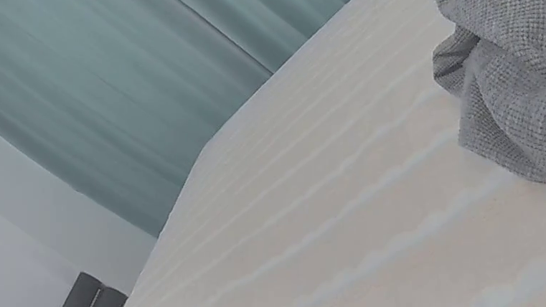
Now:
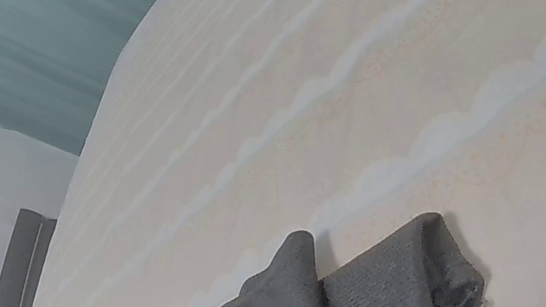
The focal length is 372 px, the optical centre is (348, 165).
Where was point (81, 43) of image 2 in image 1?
[168, 128]
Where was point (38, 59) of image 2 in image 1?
[124, 135]
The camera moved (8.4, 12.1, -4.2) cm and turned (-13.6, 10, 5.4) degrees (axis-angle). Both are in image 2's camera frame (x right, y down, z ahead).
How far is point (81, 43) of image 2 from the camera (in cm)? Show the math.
Match in image 1: (168, 128)
Lens distortion: too large to triangulate
Depth by eye ~ 150.6 cm
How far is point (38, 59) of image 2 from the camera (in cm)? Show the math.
Match in image 1: (124, 135)
Lens distortion: too large to triangulate
Depth by eye ~ 151.5 cm
